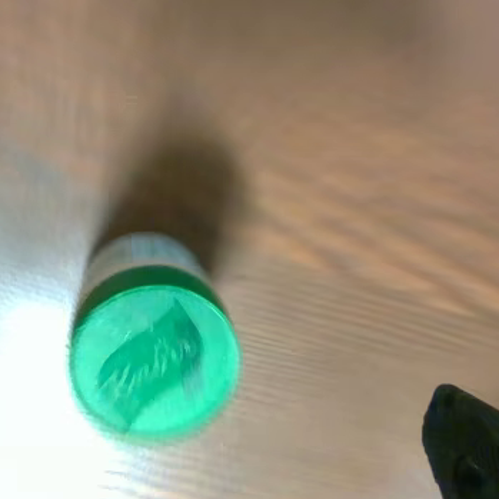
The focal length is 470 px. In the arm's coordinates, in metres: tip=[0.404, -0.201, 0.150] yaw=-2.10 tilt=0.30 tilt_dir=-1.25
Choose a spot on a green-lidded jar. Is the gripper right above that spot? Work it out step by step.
Green-lidded jar: at (153, 345)
Where the gripper would land: (161, 298)
Error right in the picture ≈ -0.003 m
Error up in the picture ≈ -0.017 m
Picture right, in the arm's axes = (cos(yaw), sin(yaw)) = (cos(-2.10), sin(-2.10)) = (-0.505, -0.863)
Picture up, in the arm's axes = (-sin(yaw), cos(yaw)) = (0.863, -0.505)
Move = error right × picture right + error up × picture up = -0.003 × (-0.505, -0.863) + (-0.017) × (0.863, -0.505) = (-0.013, 0.011) m
New position = tip + move = (0.404, -0.201) + (-0.013, 0.011) = (0.391, -0.190) m
Length of the move = √((-0.013)² + 0.011²) = 0.017 m
Lined up (within 0.02 m)? 0.017 < 0.02, so yes
